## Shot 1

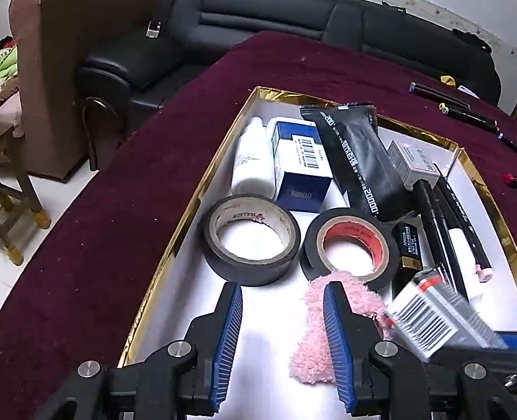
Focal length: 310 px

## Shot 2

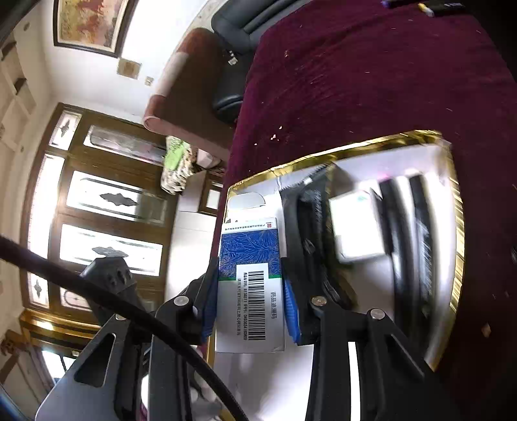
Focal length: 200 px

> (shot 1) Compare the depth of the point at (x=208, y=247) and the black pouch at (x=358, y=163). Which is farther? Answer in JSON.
{"value": "black pouch at (x=358, y=163)"}
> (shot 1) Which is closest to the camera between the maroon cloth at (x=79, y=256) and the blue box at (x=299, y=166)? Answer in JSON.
{"value": "maroon cloth"}
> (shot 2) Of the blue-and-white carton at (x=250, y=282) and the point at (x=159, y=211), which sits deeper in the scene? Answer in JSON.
{"value": "point at (x=159, y=211)"}
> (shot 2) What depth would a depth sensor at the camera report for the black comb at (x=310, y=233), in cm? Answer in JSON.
{"value_cm": 14.0}
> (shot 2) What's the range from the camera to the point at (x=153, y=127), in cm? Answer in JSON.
{"value_cm": 104.1}
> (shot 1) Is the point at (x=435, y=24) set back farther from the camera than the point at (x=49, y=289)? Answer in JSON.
{"value": true}
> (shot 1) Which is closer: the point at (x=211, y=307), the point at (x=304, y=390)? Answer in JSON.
{"value": "point at (x=304, y=390)"}
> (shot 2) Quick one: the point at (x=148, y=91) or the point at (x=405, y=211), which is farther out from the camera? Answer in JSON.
{"value": "point at (x=148, y=91)"}
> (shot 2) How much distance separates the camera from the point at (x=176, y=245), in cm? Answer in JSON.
{"value_cm": 263.2}
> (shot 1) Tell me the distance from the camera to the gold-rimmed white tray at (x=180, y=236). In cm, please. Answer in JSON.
{"value_cm": 14.4}
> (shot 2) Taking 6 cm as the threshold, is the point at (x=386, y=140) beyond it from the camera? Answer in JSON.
{"value": true}
